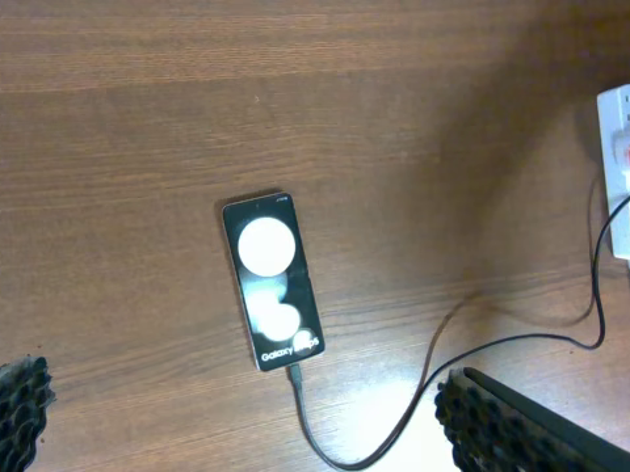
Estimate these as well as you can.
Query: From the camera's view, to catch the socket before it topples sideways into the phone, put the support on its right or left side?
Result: Left
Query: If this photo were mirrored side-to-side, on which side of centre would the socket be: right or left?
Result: Left
